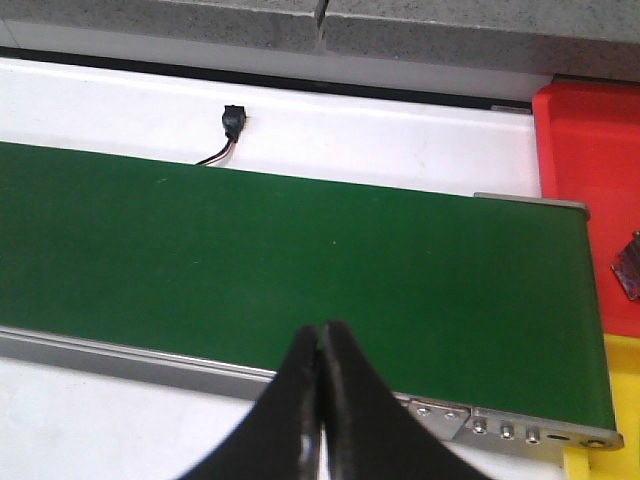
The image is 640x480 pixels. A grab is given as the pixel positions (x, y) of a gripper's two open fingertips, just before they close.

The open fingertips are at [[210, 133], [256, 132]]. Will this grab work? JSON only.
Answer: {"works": false, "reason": "blocked"}

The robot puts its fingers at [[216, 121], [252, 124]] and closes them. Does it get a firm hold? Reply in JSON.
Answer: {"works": true}

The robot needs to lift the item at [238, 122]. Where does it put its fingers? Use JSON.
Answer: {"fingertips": [[216, 115], [251, 131]]}

